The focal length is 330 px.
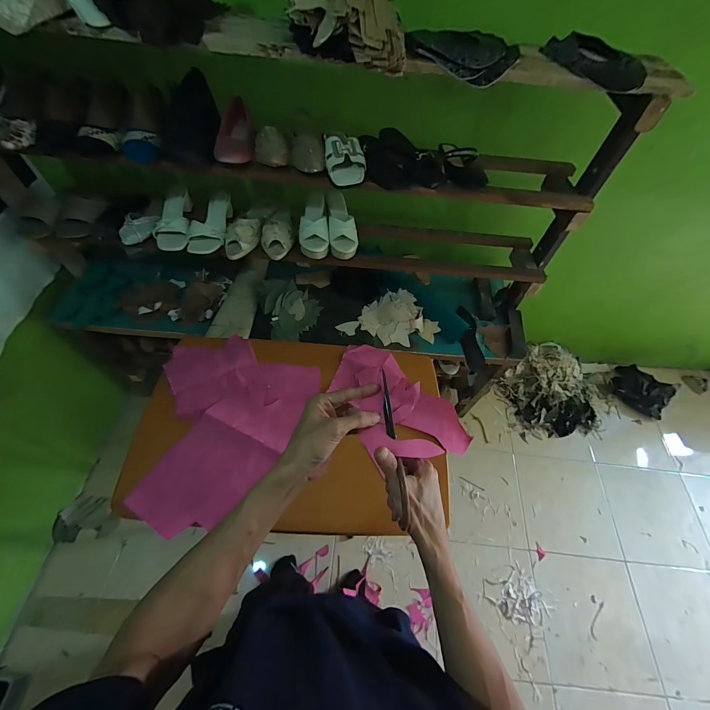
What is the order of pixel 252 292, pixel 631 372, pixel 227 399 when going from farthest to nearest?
pixel 631 372 → pixel 252 292 → pixel 227 399

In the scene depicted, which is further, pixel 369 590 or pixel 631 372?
pixel 631 372

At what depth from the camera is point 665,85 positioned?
0.618m

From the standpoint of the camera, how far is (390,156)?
31.37 inches

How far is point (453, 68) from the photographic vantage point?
1.850 feet

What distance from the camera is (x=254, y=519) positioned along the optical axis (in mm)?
369

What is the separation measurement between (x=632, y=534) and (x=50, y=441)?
8.020 ft

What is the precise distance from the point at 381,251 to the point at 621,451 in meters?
1.578

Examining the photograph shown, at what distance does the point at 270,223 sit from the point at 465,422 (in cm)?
130.6

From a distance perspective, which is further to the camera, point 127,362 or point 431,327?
point 127,362

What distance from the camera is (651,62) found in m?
0.671

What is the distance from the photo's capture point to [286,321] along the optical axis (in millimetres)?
1091

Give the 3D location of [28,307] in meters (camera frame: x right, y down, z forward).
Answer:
(-1.100, -0.158, 1.102)

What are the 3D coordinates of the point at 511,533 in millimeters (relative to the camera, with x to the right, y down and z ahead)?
(680, 774, 1423)

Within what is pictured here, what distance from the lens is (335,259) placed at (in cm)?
95.9

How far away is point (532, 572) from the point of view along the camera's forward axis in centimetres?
134.8

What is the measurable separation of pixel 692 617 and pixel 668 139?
1.826m

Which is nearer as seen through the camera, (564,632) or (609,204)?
(564,632)

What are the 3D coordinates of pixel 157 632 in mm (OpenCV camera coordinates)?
(-189, 266, 313)

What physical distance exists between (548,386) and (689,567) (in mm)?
901

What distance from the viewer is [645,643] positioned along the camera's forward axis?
4.093 ft

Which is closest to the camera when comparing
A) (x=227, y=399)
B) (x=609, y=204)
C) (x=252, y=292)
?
(x=227, y=399)

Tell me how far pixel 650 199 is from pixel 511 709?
170.1 cm
